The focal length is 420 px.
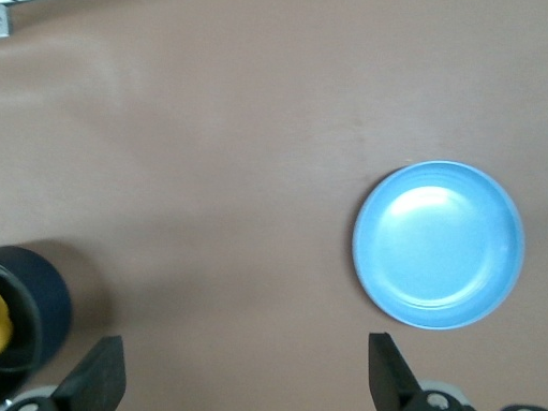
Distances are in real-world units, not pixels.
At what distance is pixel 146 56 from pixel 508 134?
0.449m

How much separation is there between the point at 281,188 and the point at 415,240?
0.172 meters

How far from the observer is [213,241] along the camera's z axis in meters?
0.503

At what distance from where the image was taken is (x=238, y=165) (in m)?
0.499

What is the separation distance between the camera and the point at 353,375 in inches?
20.05

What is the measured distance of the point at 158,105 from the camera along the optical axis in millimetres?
495

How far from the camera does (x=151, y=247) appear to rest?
0.503 m

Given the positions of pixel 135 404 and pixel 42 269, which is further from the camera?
pixel 135 404

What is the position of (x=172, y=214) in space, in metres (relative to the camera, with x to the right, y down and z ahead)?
(-0.123, 0.010, 0.502)

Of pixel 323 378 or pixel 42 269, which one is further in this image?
pixel 323 378

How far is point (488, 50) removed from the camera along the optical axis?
493 millimetres

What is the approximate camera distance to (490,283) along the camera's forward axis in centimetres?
49.1

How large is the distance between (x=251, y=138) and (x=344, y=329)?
0.257 m

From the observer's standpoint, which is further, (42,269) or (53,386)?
(53,386)

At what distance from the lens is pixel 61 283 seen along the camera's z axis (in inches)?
19.51

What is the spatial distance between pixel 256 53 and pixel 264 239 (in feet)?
0.738

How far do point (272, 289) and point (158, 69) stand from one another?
299mm

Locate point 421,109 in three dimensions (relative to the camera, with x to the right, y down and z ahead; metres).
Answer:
(0.179, -0.116, 0.496)

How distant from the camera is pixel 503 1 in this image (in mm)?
490

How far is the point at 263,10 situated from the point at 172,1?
11.1 centimetres

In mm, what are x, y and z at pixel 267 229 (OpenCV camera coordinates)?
(-8, 28, 502)
